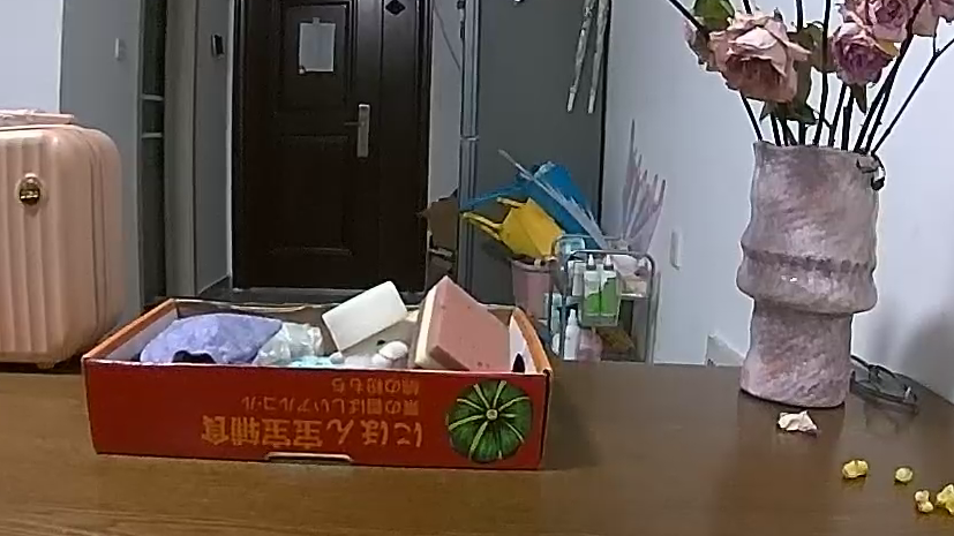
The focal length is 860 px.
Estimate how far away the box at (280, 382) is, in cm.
60.7
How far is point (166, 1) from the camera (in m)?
4.135
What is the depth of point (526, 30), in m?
3.148
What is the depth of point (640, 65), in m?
2.554
